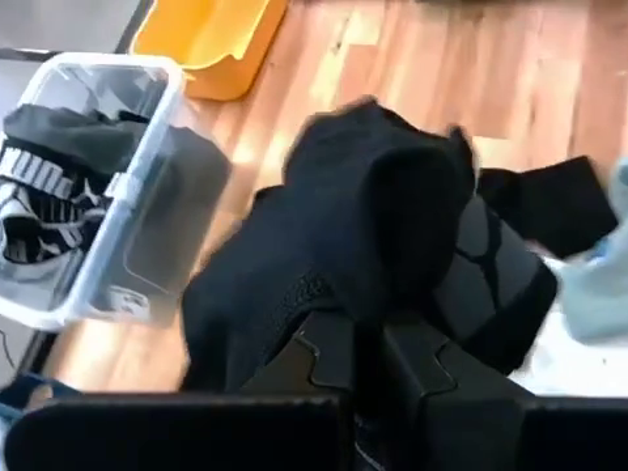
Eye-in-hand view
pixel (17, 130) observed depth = 0.37 meters
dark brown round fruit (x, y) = not in view
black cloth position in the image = (340, 249)
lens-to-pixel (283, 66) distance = 0.55 meters
